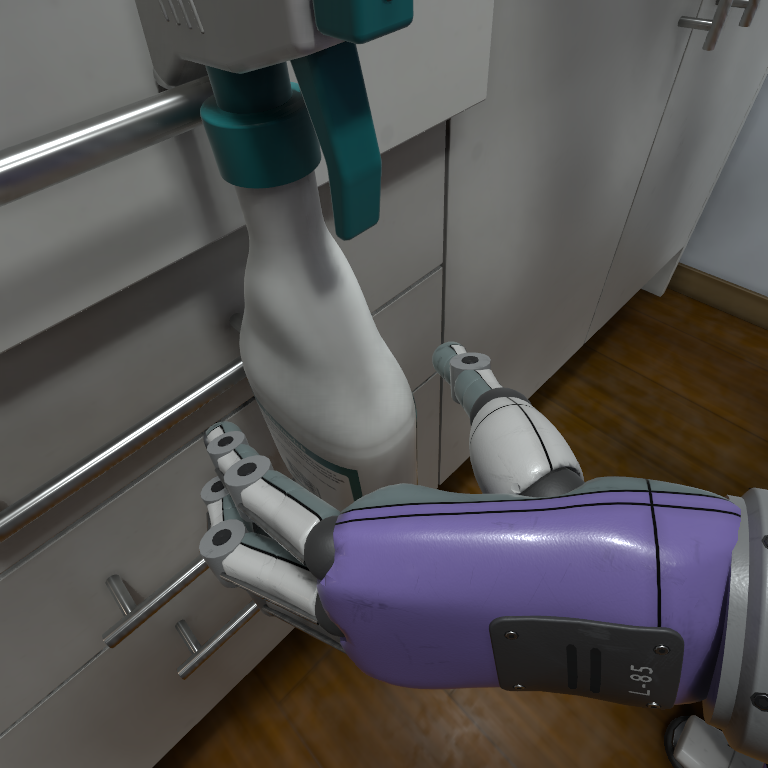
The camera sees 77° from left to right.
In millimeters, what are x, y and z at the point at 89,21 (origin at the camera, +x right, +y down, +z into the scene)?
(-96, -118, 157)

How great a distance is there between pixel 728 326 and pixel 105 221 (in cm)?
133.7

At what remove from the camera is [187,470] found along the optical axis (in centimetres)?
34.7

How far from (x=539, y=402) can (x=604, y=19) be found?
0.739m

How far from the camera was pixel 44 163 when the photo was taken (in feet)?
0.434

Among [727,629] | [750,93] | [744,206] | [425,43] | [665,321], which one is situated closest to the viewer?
[727,629]

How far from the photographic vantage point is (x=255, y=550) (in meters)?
0.154

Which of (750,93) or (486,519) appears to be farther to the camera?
(750,93)

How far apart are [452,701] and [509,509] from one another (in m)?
0.744

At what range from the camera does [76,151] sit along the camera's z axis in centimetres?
13.6

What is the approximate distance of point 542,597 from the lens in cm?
10.8

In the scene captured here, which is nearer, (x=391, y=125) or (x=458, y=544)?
(x=458, y=544)

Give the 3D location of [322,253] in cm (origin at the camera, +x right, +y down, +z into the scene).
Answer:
(-2.2, -4.7, 17.4)

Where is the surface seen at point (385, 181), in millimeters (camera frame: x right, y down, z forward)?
(1, -141, 335)

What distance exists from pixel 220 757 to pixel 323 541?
78.5cm

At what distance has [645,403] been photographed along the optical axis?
3.365 feet

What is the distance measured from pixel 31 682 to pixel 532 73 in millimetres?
597

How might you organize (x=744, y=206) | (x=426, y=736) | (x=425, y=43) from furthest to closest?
(x=744, y=206)
(x=426, y=736)
(x=425, y=43)

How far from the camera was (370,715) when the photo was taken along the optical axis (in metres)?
0.709

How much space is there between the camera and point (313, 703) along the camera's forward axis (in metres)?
0.724

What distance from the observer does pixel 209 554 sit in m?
0.156

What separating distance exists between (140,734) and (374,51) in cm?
64.3
